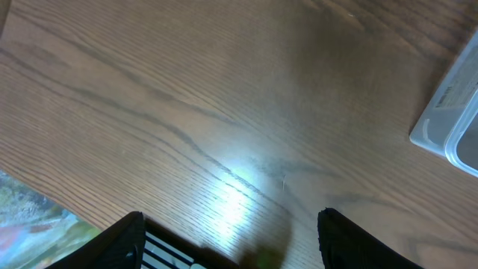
In a straight line, how far is the container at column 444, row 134 from the fingertips? In centimetres, please. A rough figure will do. Format: JSON
Answer: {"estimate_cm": 24}
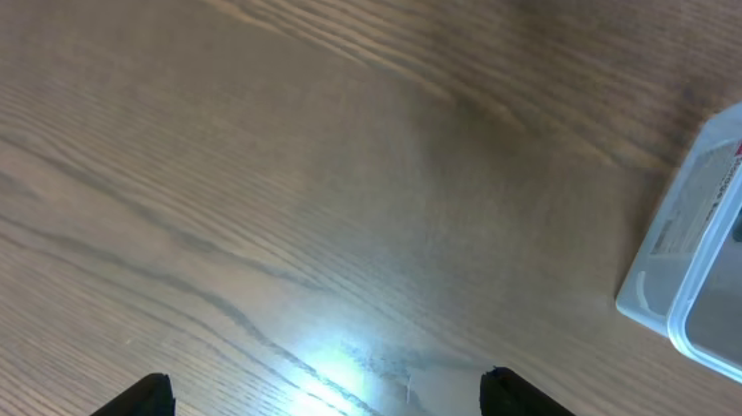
In a straight line, how far is the container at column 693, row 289 from the fingertips? In centimetres, please. A rough figure will do. Format: JSON
Answer: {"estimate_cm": 23}
